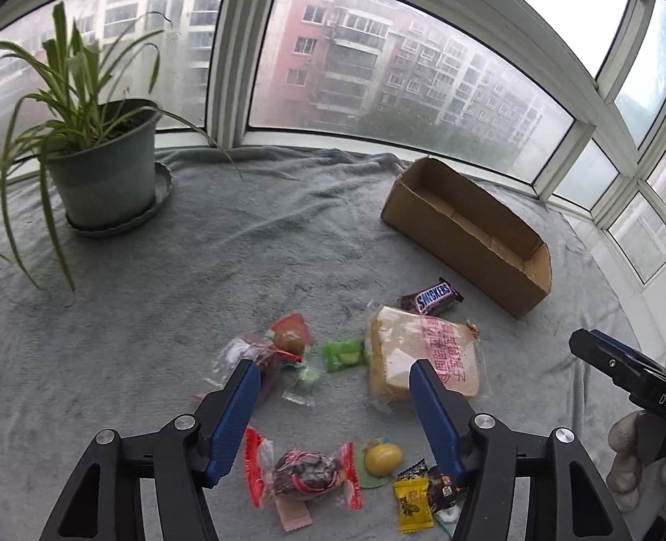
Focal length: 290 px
Estimate depth: the yellow packet at column 414, row 503. Roughly is fine. 157 millimetres.
For this image, determine the depth of the yellow ball at column 382, row 457. Roughly is fine. 178 millimetres.
I need the depth offset of the empty cardboard box at column 471, row 237 relative to the wrapped bread slice at column 416, row 333, please. Roughly is fine. 82 millimetres.
Tell me the distance from the viewpoint to the potted spider plant at column 104, row 163. Roughly is fine. 192 millimetres.
What's the straight distance from the potted spider plant at column 104, row 163 over to the yellow ball at column 382, row 457? Roughly is fine. 340 millimetres.
Which is the closer of the two, pixel column 444, row 425 or pixel column 250, row 94? Pixel column 444, row 425.
How much extra depth does pixel column 532, row 347 have over pixel column 127, row 318? Roughly is fine. 108 millimetres.
